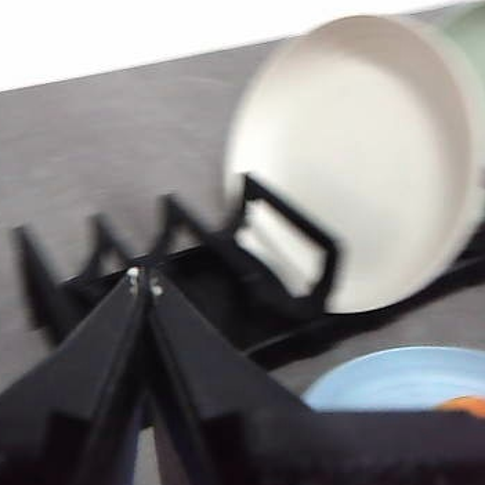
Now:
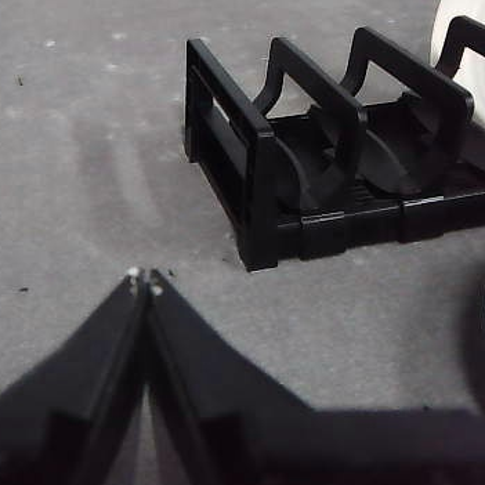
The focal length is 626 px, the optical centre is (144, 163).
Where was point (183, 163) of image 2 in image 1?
[26, 333]
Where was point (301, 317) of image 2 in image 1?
out of view
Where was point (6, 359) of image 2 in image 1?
out of view
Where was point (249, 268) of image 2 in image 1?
hidden
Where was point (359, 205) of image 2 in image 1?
hidden
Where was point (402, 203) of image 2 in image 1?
hidden
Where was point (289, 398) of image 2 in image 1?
on the gripper
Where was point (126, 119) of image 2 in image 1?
out of view
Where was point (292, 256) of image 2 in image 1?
hidden
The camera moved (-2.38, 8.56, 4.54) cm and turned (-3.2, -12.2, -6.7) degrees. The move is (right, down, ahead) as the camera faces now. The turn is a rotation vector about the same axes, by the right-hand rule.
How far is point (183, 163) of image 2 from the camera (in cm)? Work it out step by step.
In image 1: (26, 333)
Lens distortion: small
Corrected for the turn = (26, 333) rotated by (3.2, 12.2, 6.7) degrees = (145, 286)
Disparity in y = 286 − 163 = 123 px
Pixels from centre = 286 − 163 = 123 px
Depth = (focal length × move down − pixels from centre × move ahead) / disparity = (626 × 8.56 − 123 × 4.54) / 123 = (5358.56 − 558.42) / 123 = 4800.14 / 123 = 39.0 cm
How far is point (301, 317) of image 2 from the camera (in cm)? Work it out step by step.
In image 1: out of view, so can't triangulate
Depth by eye ≈ 28.3 cm
